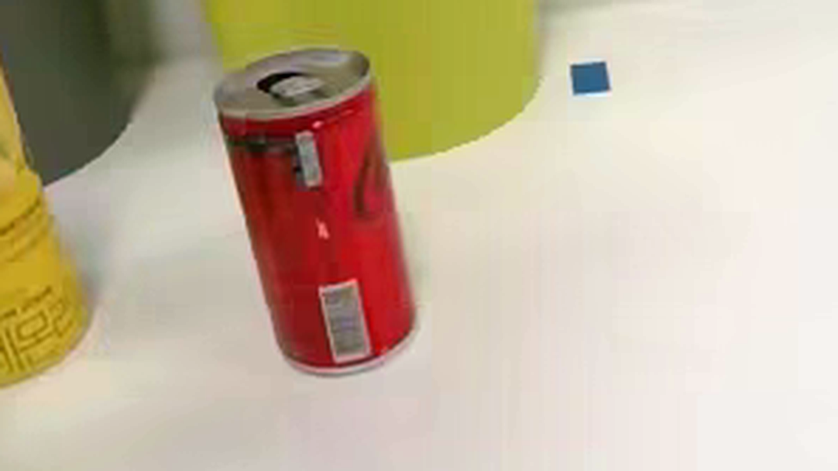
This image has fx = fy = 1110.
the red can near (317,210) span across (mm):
50
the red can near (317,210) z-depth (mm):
356
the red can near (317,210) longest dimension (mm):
113
